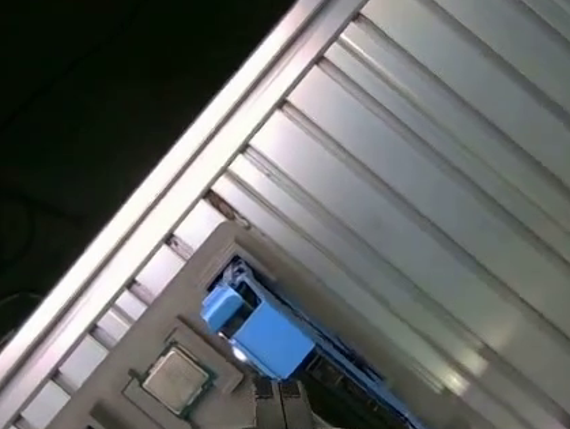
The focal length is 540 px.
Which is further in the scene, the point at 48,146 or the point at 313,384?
the point at 48,146

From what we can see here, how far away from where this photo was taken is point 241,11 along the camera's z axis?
1192 mm

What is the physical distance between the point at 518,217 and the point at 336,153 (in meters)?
0.132

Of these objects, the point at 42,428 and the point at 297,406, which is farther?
the point at 42,428

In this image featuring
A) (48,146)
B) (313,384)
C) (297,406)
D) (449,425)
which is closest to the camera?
(297,406)

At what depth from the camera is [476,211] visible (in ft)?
1.245

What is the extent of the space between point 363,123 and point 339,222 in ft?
0.230

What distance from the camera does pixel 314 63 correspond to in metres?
0.370

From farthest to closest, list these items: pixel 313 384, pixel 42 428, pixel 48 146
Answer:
pixel 48 146
pixel 42 428
pixel 313 384

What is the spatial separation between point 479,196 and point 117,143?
3.088 feet

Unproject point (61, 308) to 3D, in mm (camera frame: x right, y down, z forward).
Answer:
(-150, 63, 352)

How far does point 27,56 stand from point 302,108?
1.006 m

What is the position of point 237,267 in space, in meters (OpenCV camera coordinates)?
(-0.026, 0.029, 0.292)

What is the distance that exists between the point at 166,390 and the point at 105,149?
3.006ft

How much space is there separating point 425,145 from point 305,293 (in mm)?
130

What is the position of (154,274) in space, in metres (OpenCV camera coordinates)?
(-0.088, 0.040, 0.359)

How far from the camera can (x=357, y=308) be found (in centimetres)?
37.3

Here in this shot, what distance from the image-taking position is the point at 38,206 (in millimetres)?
1147

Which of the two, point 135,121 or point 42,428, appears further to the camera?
point 135,121

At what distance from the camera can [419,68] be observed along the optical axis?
0.376 metres

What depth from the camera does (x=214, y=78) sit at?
1.184m

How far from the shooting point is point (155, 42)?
1170 mm

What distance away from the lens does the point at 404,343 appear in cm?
37.6
